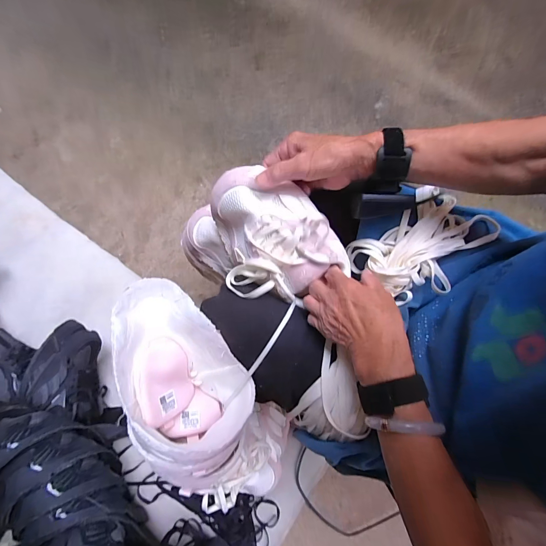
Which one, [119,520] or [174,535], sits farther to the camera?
[174,535]

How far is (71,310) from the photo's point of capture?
833 mm

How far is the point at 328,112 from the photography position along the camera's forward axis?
3.380ft

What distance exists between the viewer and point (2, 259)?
862mm

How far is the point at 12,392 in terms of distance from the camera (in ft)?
2.020

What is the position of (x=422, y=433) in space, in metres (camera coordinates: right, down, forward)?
(0.125, 0.134, 0.250)

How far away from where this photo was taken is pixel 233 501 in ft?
1.578

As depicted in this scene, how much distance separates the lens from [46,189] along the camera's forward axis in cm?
95.6

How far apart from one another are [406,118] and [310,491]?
1.103 metres

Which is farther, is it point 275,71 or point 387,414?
point 275,71

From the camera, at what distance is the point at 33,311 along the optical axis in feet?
2.720

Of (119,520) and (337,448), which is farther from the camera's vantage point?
(119,520)

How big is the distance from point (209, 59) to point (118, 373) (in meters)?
1.159

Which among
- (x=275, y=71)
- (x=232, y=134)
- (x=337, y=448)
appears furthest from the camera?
(x=275, y=71)

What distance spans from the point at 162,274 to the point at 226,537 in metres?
0.620

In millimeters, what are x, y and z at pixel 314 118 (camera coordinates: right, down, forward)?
(138, -507, 1027)

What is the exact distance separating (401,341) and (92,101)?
1220 mm

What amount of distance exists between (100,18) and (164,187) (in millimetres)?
841

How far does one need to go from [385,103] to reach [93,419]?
122.2cm

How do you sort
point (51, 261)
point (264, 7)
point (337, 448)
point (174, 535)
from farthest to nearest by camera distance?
point (264, 7), point (51, 261), point (174, 535), point (337, 448)

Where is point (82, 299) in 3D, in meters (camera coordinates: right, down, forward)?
(-0.512, 0.072, 0.840)

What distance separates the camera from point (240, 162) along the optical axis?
3.150ft

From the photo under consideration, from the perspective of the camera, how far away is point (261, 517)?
0.641 m
